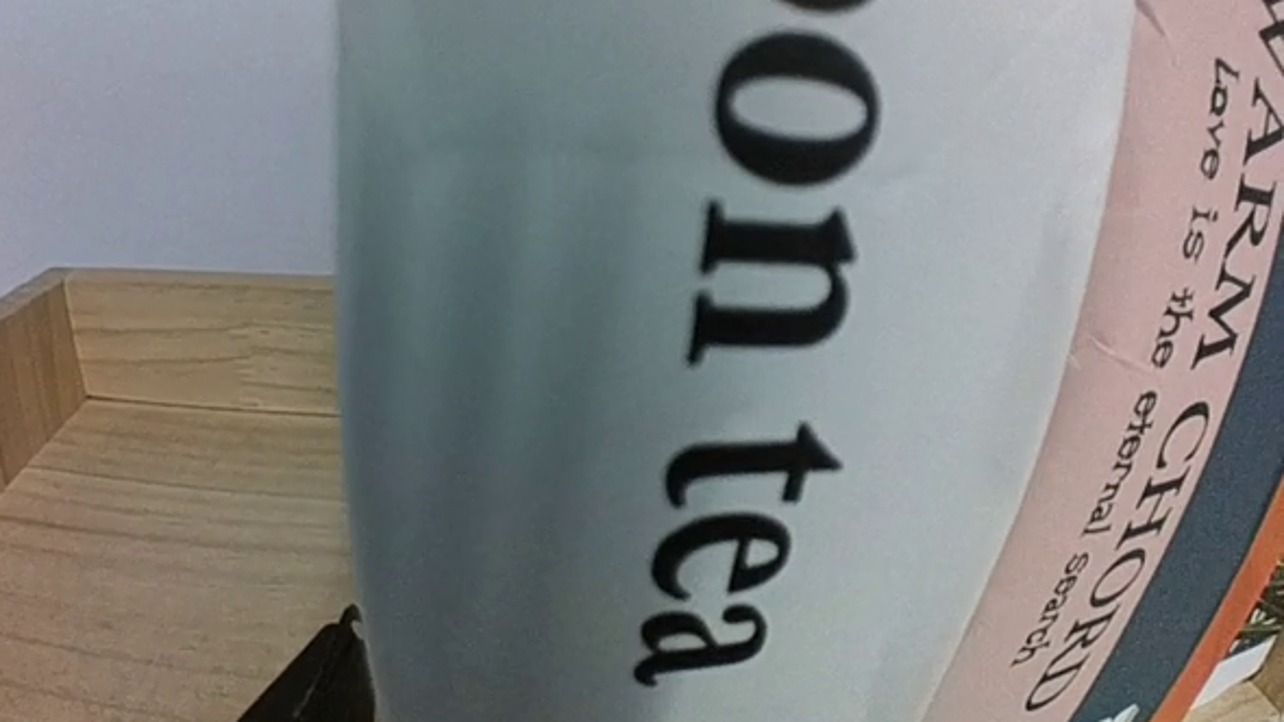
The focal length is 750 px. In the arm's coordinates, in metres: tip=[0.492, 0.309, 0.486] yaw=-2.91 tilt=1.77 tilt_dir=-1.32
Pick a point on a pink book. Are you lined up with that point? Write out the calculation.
Pink book: pixel (1198, 414)
Spot straight below the gripper: below the image
Gap right in the image ≈ 0.070 m
Gap up in the image ≈ -0.020 m (measured parallel to the ground, though from here the point appears above the landing spot)
Image right, in the arm's axes = (cos(yaw), sin(yaw)) = (cos(-2.91), sin(-2.91)) = (-0.973, -0.230)
Image up, in the arm's axes = (-sin(yaw), cos(yaw)) = (0.230, -0.973)
Move = gap right × image right + gap up × image up = 0.070 × (-0.973, -0.230) + (-0.020) × (0.230, -0.973) = (-0.073, 0.003) m
Target = tip + move = (0.492, 0.309) + (-0.073, 0.003) = (0.419, 0.312) m
Distance to move = √((-0.073)² + 0.003²) = 0.073 m
Lined up (within 0.02 m)? 0.073 ≥ 0.02, so no
